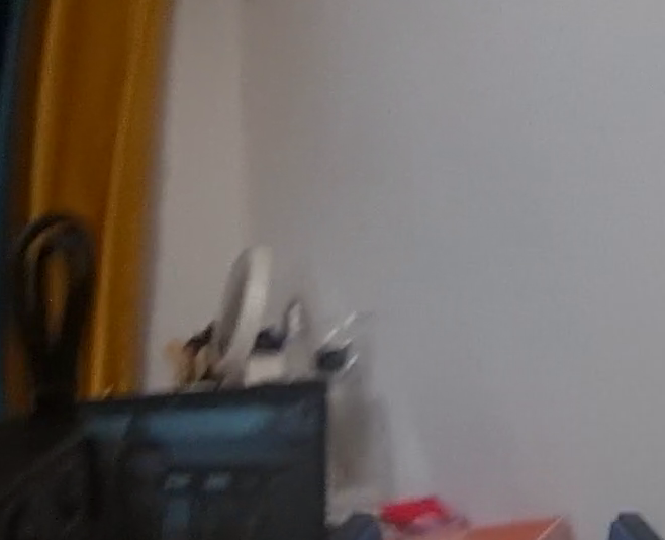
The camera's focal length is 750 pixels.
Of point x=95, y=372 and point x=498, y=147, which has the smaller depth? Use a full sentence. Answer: Weighing point x=95, y=372 against point x=498, y=147 for camera distance, the nearer is point x=498, y=147.
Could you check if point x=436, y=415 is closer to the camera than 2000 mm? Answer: yes
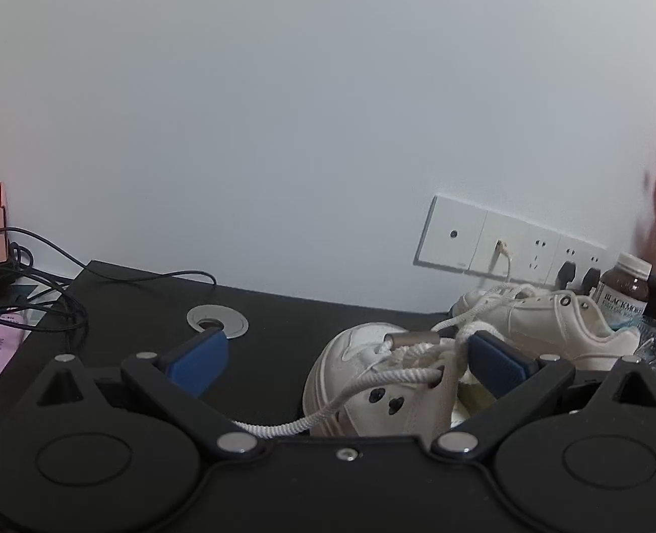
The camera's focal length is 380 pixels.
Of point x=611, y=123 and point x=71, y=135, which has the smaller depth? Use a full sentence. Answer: Weighing point x=611, y=123 against point x=71, y=135 for camera distance, the nearer is point x=71, y=135.
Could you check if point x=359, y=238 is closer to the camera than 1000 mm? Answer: yes
